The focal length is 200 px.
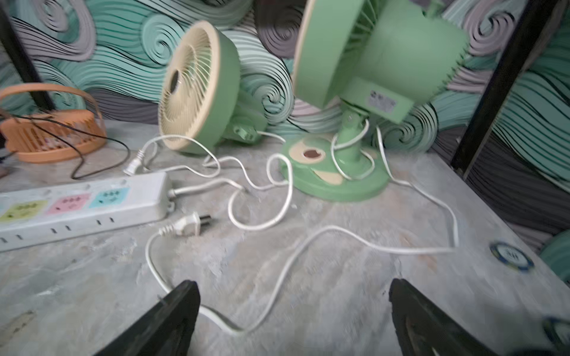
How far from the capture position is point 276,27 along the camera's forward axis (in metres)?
0.451

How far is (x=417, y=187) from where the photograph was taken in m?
0.371

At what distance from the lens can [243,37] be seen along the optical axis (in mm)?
469

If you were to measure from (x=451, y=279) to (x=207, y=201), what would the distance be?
343mm

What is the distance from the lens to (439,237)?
276 millimetres

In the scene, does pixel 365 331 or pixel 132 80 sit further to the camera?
pixel 132 80

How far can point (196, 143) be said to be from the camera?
1.204 ft

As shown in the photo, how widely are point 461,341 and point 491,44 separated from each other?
0.556 meters

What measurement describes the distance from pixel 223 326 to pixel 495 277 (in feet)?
0.988

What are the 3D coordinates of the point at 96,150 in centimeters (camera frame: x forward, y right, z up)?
(45.8, -44.4, 5.3)

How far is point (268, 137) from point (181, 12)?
1.101 feet

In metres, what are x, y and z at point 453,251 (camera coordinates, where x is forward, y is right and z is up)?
(0.256, 0.210, -0.091)

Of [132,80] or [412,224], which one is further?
[132,80]

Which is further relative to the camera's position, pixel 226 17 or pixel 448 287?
pixel 226 17

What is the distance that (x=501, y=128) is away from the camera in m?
0.402

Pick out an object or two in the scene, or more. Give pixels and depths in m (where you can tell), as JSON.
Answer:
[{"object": "power strip", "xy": [80, 206], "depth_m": 0.260}, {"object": "white cord", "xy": [282, 279]}]

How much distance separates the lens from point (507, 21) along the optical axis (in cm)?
37.1

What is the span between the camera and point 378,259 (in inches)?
9.67
